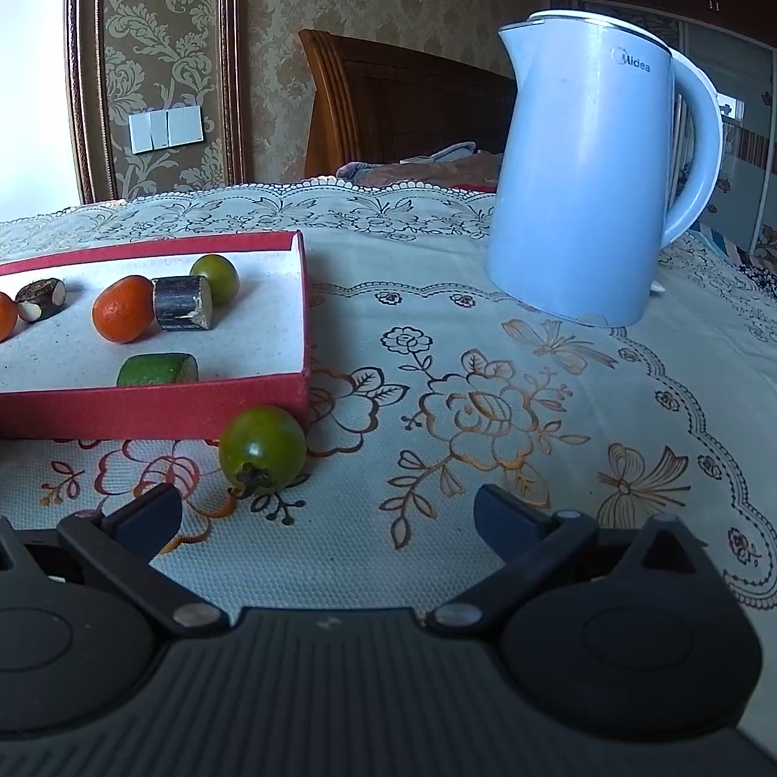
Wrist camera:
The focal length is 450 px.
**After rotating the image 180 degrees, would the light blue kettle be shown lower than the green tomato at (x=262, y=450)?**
yes

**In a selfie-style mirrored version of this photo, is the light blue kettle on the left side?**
yes

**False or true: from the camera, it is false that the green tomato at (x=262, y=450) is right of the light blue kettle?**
true

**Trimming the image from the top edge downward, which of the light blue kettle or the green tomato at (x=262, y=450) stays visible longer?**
the green tomato

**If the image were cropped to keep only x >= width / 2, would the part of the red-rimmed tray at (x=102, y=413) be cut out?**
yes

